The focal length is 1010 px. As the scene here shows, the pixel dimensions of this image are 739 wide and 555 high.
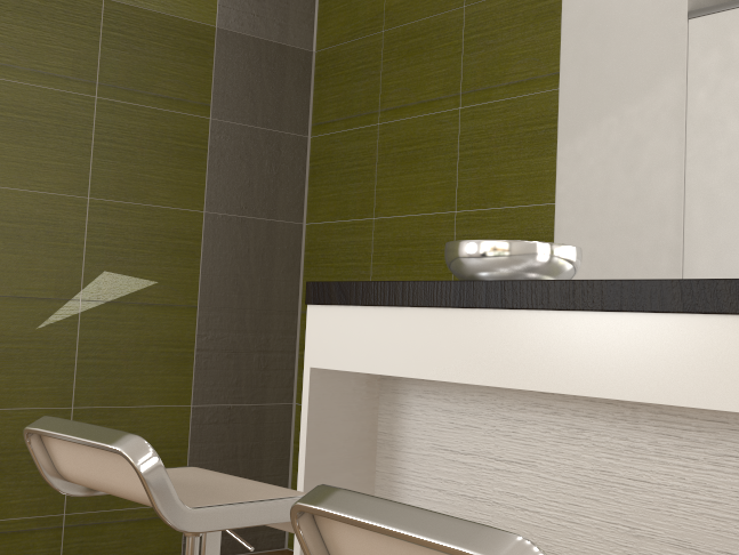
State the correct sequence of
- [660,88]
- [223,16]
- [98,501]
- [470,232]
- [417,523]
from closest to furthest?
1. [417,523]
2. [660,88]
3. [470,232]
4. [98,501]
5. [223,16]

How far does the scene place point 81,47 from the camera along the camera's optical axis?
4.13 meters

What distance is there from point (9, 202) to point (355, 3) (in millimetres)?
1747

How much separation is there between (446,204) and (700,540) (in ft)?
7.93

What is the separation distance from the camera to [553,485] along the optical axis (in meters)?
2.00

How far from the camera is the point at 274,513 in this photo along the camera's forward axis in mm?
1731

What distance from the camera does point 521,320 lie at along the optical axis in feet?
5.94

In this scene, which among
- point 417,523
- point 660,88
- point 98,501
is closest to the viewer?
point 417,523

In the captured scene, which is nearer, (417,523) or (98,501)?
(417,523)

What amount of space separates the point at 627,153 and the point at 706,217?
0.38 meters

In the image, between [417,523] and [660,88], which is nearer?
[417,523]

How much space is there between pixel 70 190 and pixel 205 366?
949mm

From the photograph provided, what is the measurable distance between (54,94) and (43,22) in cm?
28

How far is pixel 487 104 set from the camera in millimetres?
3860

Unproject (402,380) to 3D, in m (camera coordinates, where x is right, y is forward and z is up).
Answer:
(0.08, 2.38, -0.24)

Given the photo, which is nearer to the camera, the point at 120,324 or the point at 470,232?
the point at 470,232

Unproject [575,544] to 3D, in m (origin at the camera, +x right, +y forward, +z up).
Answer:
(0.39, 1.94, -0.51)

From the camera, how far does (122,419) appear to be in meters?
4.24

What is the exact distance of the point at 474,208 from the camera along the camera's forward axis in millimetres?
3880

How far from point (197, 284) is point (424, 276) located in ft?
3.38

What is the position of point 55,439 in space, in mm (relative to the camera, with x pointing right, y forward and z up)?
(-547, 1815, -281)

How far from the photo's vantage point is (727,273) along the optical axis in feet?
9.83

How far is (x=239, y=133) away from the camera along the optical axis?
4573 millimetres
